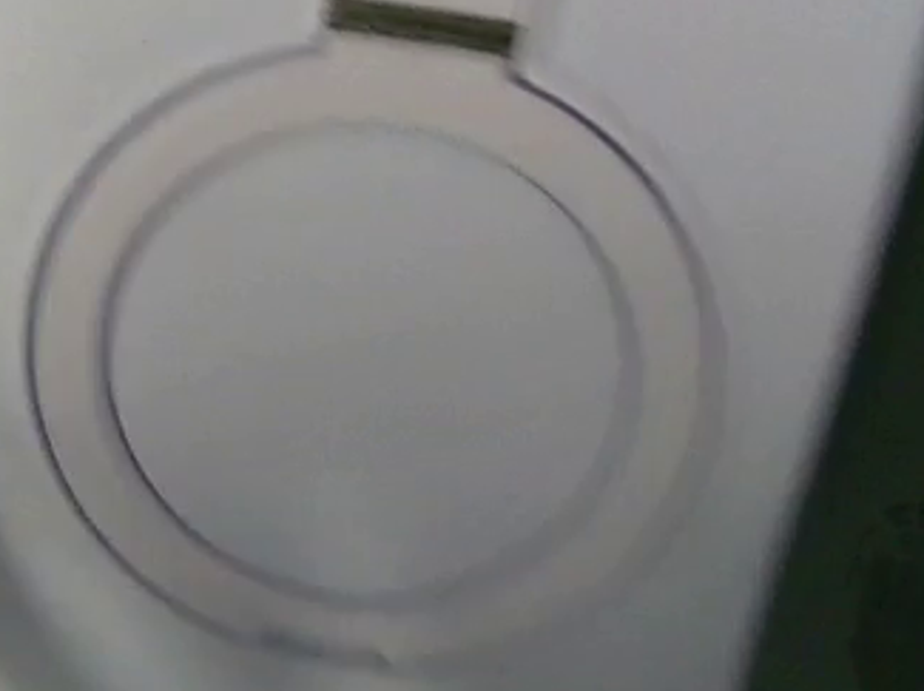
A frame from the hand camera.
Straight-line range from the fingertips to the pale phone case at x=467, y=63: 4 cm.
